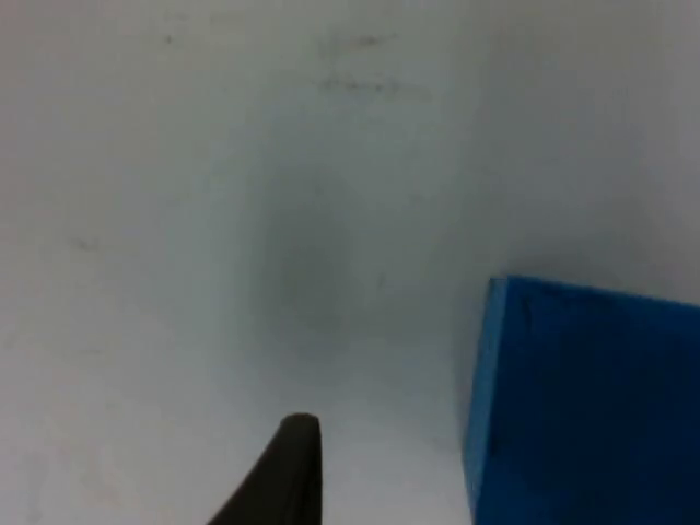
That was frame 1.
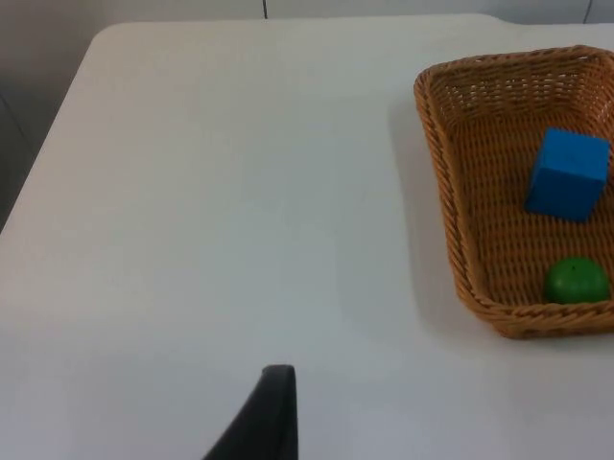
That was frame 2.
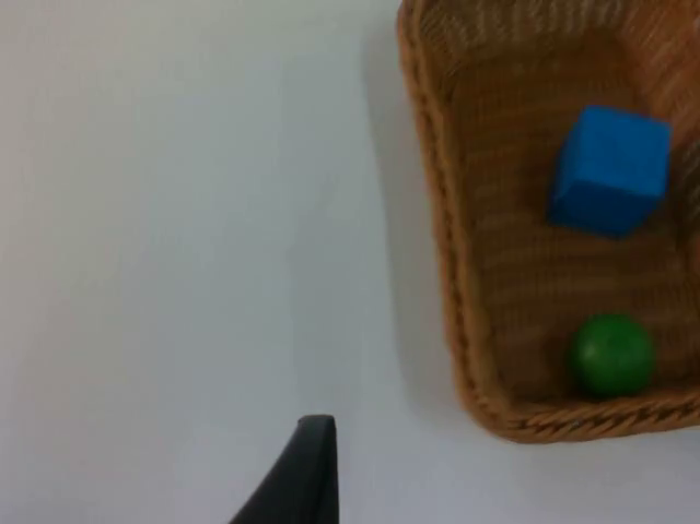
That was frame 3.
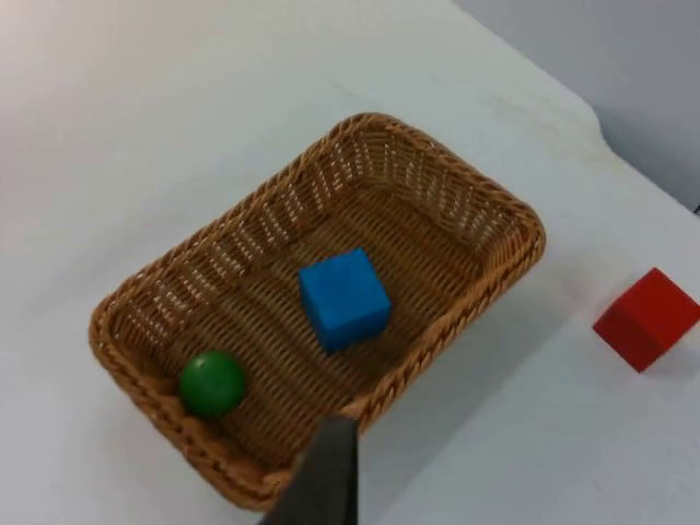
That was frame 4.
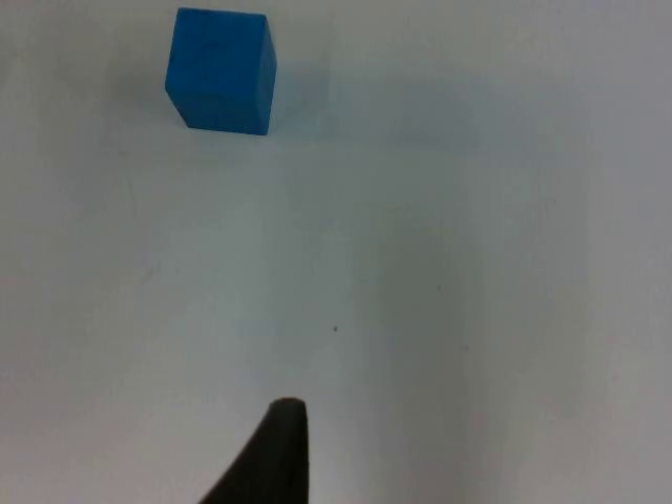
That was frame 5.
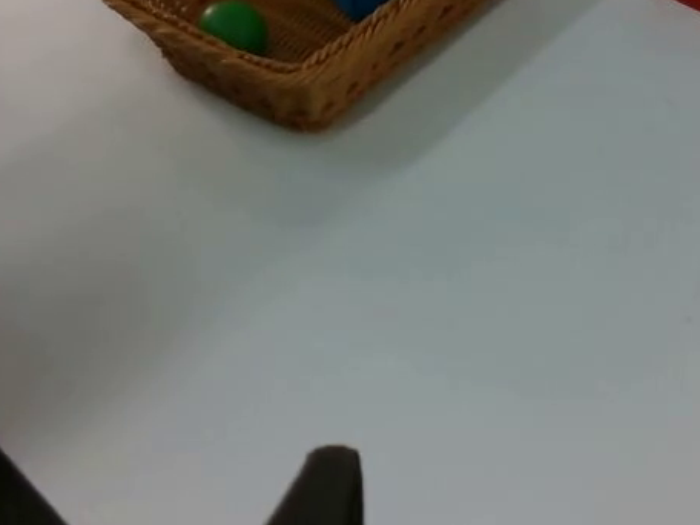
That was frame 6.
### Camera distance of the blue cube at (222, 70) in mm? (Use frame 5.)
Depth: 352 mm.

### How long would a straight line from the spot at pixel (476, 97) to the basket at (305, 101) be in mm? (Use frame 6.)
Close to 116 mm.

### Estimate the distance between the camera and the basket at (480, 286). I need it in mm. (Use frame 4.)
Estimated at 476 mm.

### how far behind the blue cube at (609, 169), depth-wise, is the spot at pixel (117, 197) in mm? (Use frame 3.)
The spot at pixel (117, 197) is 65 mm farther back.

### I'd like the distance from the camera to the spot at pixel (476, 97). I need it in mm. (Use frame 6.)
It's roughly 598 mm from the lens.

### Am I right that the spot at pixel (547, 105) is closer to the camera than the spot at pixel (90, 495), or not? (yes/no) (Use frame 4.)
no

